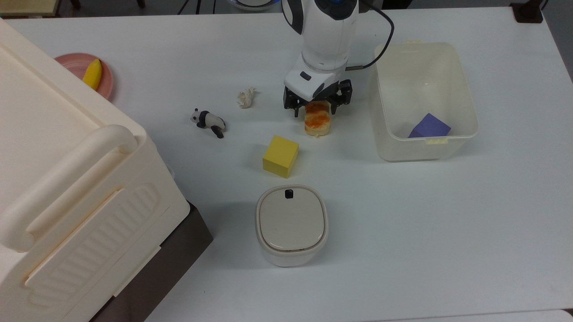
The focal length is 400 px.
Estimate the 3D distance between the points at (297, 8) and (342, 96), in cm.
27.0
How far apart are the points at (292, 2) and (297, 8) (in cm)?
1.6
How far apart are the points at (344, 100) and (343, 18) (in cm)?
28.5
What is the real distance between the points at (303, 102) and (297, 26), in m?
0.198
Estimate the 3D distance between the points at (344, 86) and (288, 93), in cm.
11.8
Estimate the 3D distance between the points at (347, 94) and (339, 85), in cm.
2.6
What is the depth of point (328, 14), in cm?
61.0
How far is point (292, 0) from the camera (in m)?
0.674
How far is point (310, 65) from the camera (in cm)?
72.0
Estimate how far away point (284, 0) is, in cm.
70.2
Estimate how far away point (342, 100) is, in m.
0.889
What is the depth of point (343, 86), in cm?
84.4
